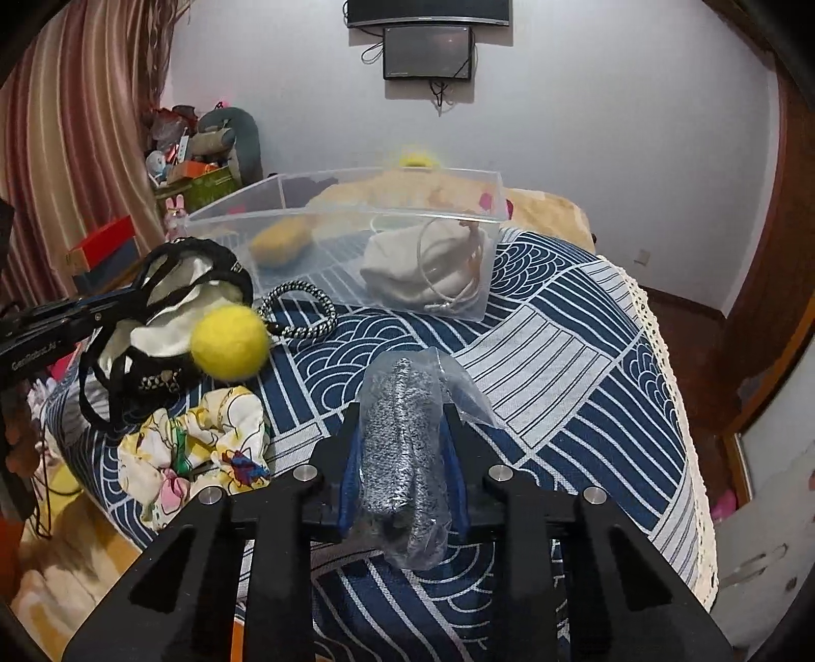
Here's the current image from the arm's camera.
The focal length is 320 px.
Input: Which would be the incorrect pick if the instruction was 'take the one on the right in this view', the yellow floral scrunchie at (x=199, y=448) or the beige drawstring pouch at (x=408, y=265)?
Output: The yellow floral scrunchie.
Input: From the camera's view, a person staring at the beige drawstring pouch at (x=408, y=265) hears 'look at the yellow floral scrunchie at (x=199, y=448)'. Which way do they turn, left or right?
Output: Left.
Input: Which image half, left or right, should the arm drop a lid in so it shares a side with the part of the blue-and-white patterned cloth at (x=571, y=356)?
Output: Right.
